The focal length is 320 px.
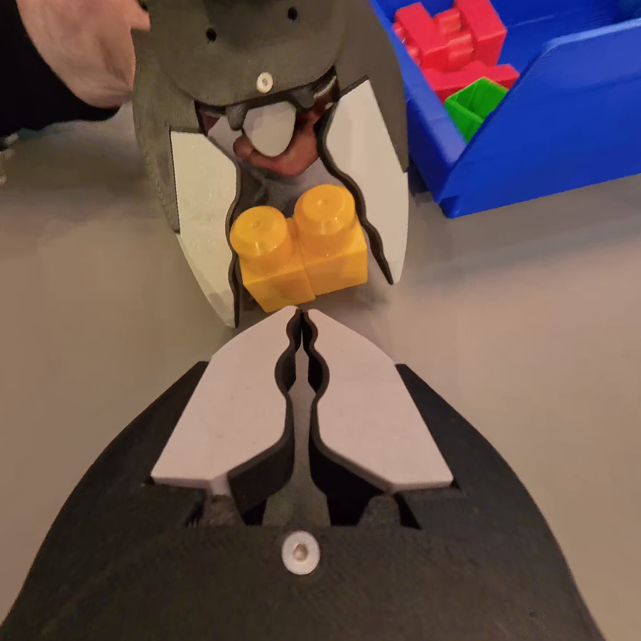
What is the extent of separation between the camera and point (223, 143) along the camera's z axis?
0.251 meters

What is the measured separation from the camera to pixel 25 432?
6.59 inches

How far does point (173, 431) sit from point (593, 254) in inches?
9.67

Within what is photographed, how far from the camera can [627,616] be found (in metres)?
0.131

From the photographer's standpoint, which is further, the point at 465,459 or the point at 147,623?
the point at 465,459

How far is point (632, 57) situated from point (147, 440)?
21.5 centimetres

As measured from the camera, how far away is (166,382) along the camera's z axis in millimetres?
178

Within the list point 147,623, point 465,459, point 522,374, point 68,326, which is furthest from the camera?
point 68,326

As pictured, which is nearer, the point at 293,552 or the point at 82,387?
the point at 293,552

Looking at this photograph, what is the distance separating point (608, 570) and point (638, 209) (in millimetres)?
205

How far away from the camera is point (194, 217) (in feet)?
0.469

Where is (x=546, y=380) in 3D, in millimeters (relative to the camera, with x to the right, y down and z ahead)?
(116, 32, 172)

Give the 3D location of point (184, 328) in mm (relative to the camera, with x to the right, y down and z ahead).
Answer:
(-86, 6, 192)

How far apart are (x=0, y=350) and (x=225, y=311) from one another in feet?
0.516

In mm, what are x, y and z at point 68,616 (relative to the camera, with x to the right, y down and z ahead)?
(-35, 41, 40)

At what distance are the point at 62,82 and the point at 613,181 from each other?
36.3 centimetres

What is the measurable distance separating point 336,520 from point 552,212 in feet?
0.746

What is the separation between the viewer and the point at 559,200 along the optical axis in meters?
0.221

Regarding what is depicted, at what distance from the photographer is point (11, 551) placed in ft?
0.469

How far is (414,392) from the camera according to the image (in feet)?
0.287

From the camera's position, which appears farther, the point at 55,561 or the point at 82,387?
the point at 82,387

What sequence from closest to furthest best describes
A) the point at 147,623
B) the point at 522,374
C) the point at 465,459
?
the point at 147,623, the point at 465,459, the point at 522,374

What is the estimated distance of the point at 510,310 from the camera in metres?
0.190
